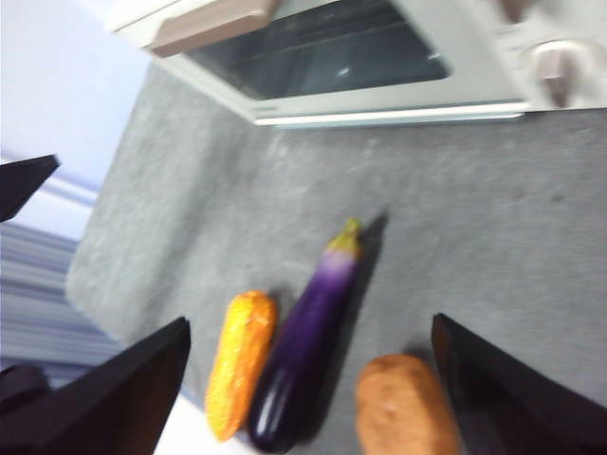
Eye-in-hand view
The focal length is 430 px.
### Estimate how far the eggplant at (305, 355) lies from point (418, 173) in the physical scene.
176 millimetres.

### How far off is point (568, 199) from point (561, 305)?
69 millimetres.

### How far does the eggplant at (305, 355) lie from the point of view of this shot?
335 millimetres.

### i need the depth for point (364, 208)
388 millimetres.

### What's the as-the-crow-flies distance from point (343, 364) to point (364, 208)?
137 millimetres.

